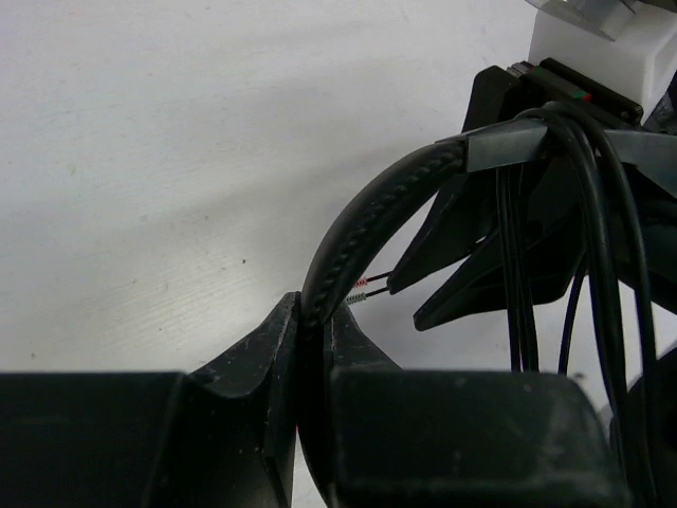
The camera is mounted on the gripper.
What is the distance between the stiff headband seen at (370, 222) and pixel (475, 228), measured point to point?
0.149 m
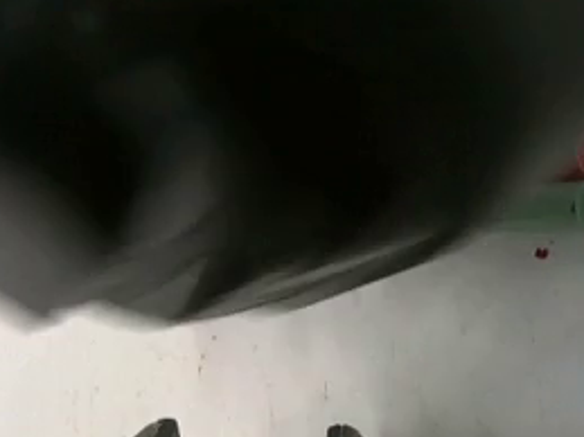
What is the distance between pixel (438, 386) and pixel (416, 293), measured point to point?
0.020 m
